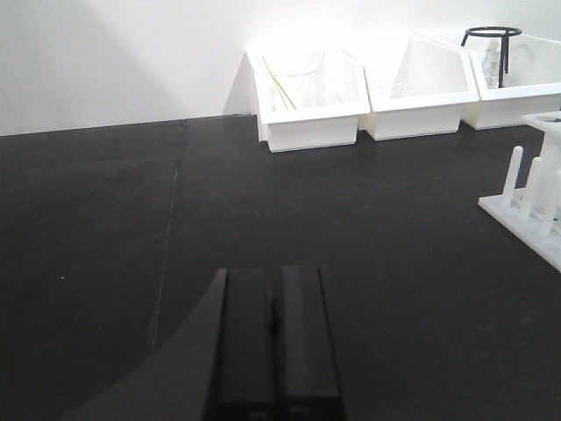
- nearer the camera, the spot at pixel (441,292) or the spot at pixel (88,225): spot at pixel (441,292)
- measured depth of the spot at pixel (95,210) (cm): 52.2
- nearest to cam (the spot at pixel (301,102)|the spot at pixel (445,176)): spot at pixel (445,176)
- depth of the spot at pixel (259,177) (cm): 57.2
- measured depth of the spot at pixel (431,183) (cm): 52.6
